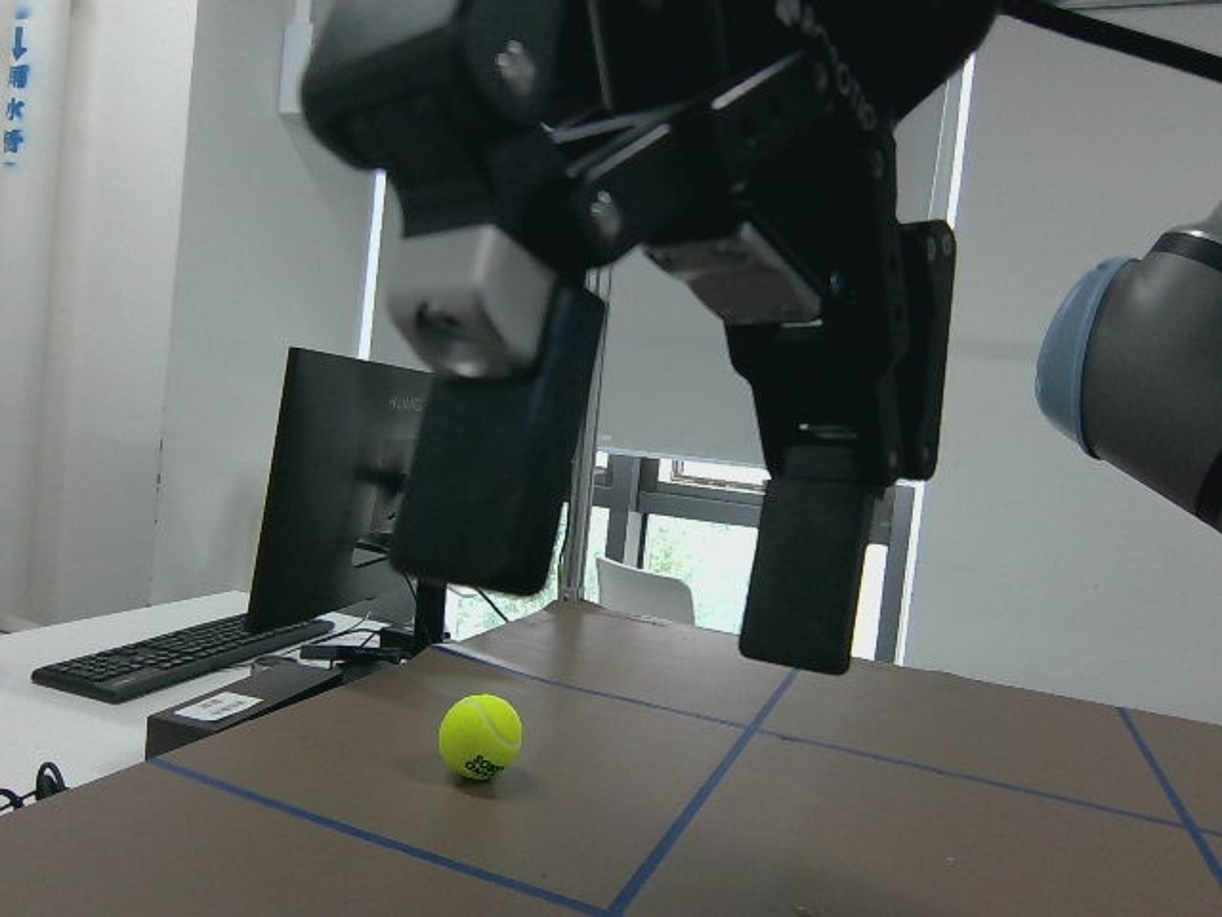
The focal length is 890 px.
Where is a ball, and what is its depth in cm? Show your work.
Location: (482, 726)
Opposite edges: (450, 767), (510, 706)
Apparent size = sqrt((510 - 450)^2 + (767 - 706)^2) = 86 px
True size: about 6.7 cm
Depth = focal length * true size / apparent size = 890 * 6.7 / 86 = 69.3 cm
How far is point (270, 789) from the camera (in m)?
0.68
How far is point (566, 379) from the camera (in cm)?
12.8
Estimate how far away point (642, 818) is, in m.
0.69
